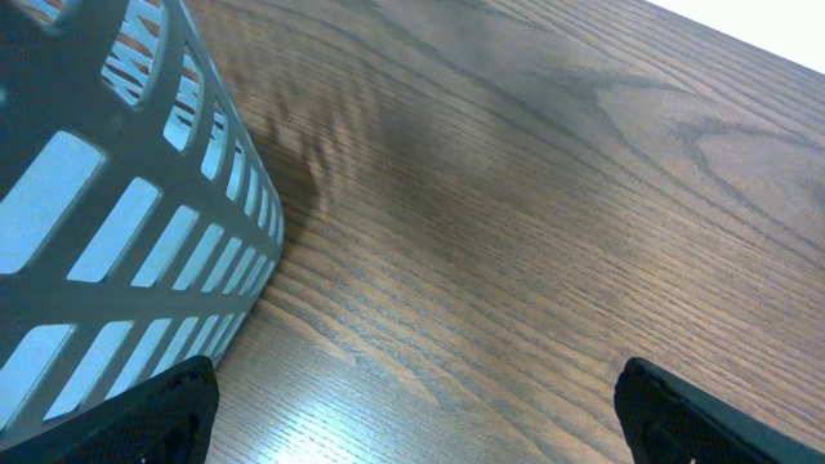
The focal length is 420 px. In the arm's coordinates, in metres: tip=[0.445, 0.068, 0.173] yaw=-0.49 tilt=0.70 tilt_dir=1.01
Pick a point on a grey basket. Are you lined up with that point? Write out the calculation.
Grey basket: pixel (142, 214)
Going straight down, the gripper lands at: (397, 353)
Offset right in the image ≈ -0.064 m
Offset up in the image ≈ 0.037 m
Image right, in the arm's axes = (cos(yaw), sin(yaw)) = (cos(-0.49), sin(-0.49)) = (0.882, -0.471)
Image up, in the arm's axes = (-sin(yaw), cos(yaw)) = (0.471, 0.882)
Move = offset right × image right + offset up × image up = -0.064 × (0.882, -0.471) + 0.037 × (0.471, 0.882) = (-0.039, 0.063) m
New position = tip + move = (0.445, 0.068) + (-0.039, 0.063) = (0.406, 0.131) m
Distance to move = √((-0.039)² + 0.063²) = 0.074 m
Lined up (within 0.02 m)? 0.074 ≥ 0.02, so no
